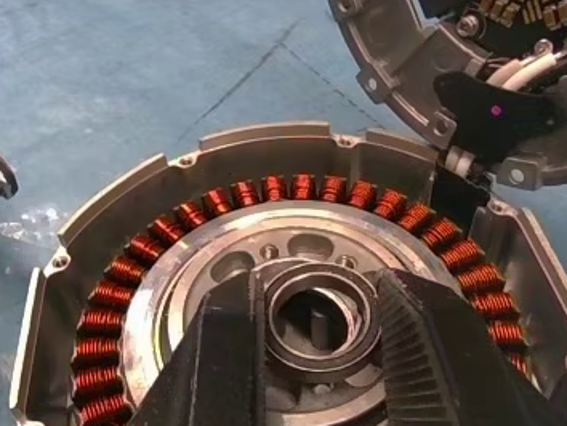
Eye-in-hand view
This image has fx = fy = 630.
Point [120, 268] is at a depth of 4.7 inches.
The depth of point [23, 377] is 3.8 inches.
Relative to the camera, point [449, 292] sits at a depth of 3.5 inches.
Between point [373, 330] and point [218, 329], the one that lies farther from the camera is point [373, 330].
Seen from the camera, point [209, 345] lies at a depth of 2.9 inches.
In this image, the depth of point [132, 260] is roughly 4.8 inches.
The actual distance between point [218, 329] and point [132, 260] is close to 2.0 inches.
